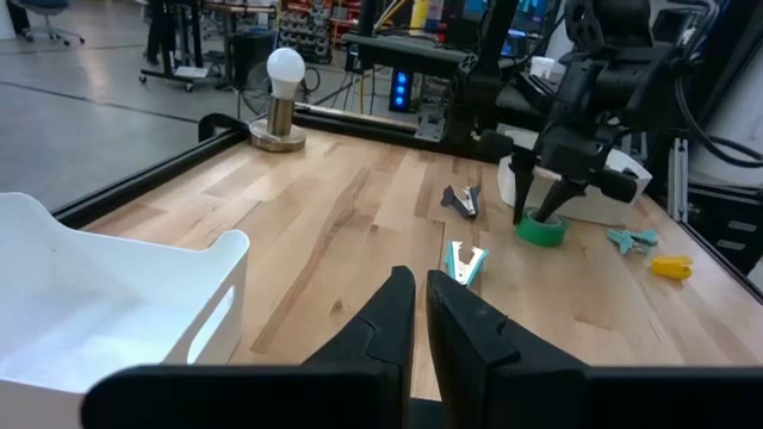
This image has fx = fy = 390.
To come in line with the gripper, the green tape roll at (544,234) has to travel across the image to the left.
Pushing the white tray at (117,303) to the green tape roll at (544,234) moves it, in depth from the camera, farther
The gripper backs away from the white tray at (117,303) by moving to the right.
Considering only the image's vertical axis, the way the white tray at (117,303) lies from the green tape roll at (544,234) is down.
